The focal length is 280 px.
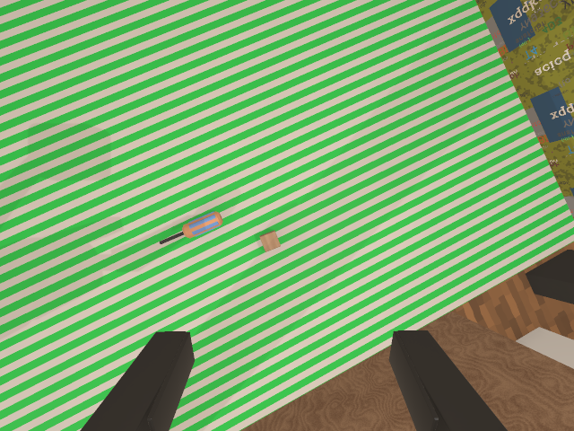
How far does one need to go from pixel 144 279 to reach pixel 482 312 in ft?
4.947

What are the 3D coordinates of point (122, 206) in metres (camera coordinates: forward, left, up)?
(0.351, 0.206, 0.011)

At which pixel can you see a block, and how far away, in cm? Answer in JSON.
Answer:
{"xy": [270, 241], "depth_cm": 34.9}

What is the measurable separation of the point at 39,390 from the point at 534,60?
84.3 cm

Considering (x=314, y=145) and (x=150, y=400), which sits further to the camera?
(x=314, y=145)

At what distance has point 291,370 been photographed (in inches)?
14.57

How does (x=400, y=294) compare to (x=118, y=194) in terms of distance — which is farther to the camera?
(x=400, y=294)

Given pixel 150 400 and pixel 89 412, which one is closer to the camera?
pixel 150 400

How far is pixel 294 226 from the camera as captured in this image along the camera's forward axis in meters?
0.373

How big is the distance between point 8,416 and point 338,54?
61.1 centimetres

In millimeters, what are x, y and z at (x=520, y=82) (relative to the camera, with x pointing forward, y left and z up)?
(488, -405, 231)

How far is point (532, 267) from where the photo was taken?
1.348m

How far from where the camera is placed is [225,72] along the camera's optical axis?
367 mm

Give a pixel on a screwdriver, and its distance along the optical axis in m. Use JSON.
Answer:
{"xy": [198, 226], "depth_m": 0.342}

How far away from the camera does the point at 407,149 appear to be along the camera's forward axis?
15.41 inches

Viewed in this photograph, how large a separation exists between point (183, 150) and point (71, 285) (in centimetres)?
21.5

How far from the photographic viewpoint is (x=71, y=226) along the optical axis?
1.130 feet

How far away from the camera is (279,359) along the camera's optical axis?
14.51 inches

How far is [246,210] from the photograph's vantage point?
36.7 cm
